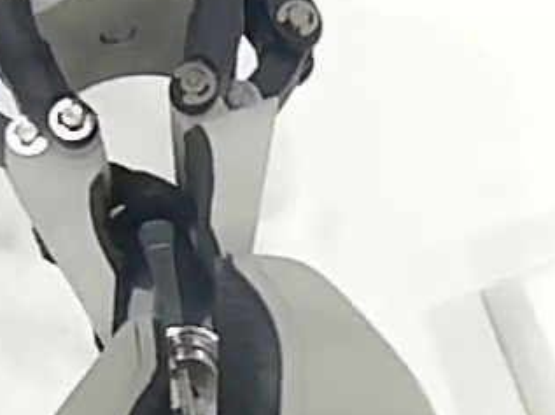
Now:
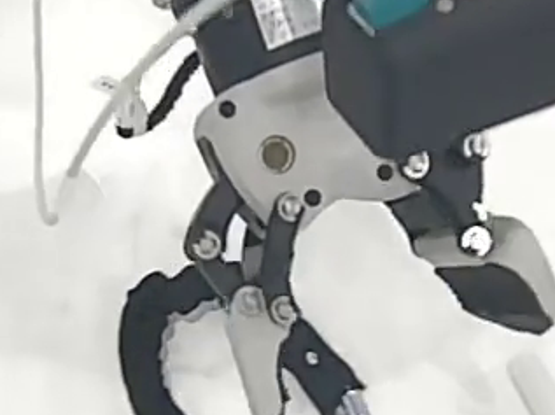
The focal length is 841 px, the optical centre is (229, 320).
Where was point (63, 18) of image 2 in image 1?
out of view
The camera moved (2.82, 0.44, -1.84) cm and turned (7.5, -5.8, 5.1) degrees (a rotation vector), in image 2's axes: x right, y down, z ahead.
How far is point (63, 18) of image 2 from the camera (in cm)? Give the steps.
Match in image 1: out of view, so can't triangulate
Depth ≈ 51.0 cm
